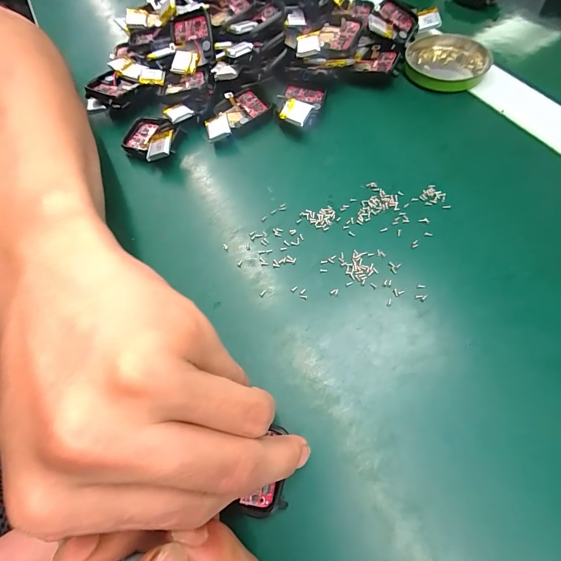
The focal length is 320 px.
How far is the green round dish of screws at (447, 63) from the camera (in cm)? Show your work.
Opposite edges: (404, 63), (492, 63)
Actual size ≈ 7.4 cm
Apparent size = 492 − 404 = 88 px
Depth = focal length × actual size ÷ apparent size = 320 × 7.4 ÷ 88 = 26.9 cm
